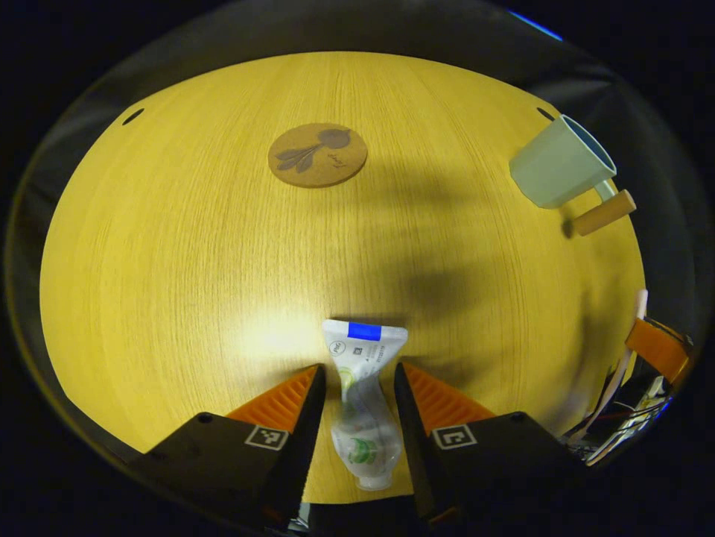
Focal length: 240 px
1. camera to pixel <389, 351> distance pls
0.14 m.
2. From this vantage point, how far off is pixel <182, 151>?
0.18 m.
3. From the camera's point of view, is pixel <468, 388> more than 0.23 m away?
No.
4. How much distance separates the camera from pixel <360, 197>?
Roughly 0.19 m from the viewpoint.
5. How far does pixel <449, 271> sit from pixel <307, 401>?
That's roughly 0.14 m.
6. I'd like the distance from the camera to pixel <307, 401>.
Around 0.10 m.
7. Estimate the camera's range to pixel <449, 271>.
Roughly 0.18 m.
